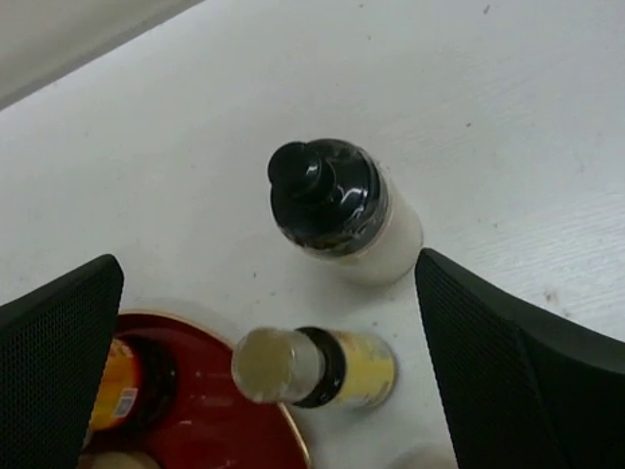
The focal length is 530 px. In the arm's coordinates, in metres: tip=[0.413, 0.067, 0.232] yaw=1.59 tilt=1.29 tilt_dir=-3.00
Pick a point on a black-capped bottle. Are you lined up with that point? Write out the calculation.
Black-capped bottle: at (340, 210)
Going straight down, the gripper lands at: (417, 344)
Gap right in the image ≈ -0.007 m
Gap up in the image ≈ 0.049 m
Image right, in the arm's axes = (cos(yaw), sin(yaw)) = (cos(1.59), sin(1.59)) = (-0.019, 1.000)
Image up, in the arm's axes = (-sin(yaw), cos(yaw)) = (-1.000, -0.019)
Move = gap right × image right + gap up × image up = -0.007 × (-0.019, 1.000) + 0.049 × (-1.000, -0.019) = (-0.049, -0.008) m
Target = tip + move = (0.413, 0.067) + (-0.049, -0.008) = (0.364, 0.059) m
Distance to move = √((-0.049)² + (-0.008)²) = 0.050 m
Lined up (within 0.02 m)? 0.050 ≥ 0.02, so no
